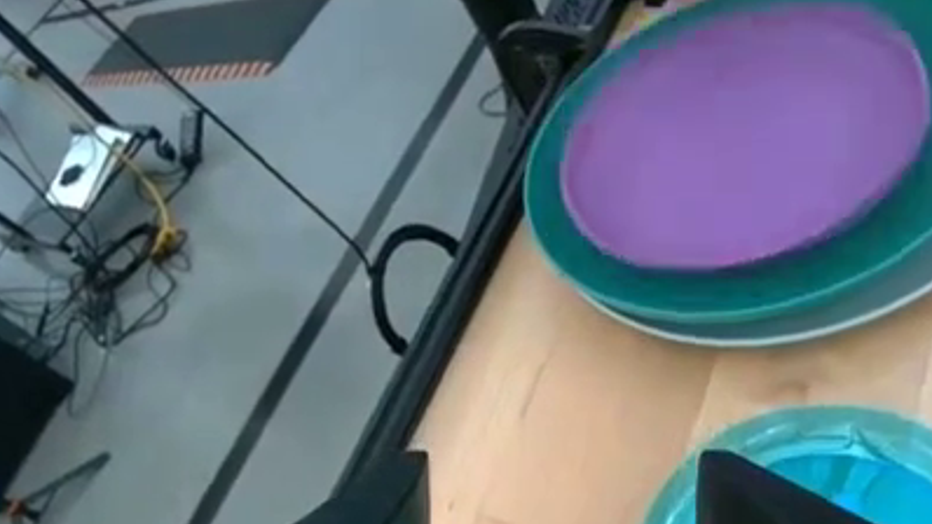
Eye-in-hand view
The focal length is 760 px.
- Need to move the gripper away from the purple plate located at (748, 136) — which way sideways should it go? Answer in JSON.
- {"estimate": "left"}
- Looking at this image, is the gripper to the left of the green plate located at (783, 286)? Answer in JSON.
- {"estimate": true}
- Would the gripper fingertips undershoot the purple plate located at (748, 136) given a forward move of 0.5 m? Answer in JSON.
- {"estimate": false}
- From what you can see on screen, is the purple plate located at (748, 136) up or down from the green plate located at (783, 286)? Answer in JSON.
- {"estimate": "up"}
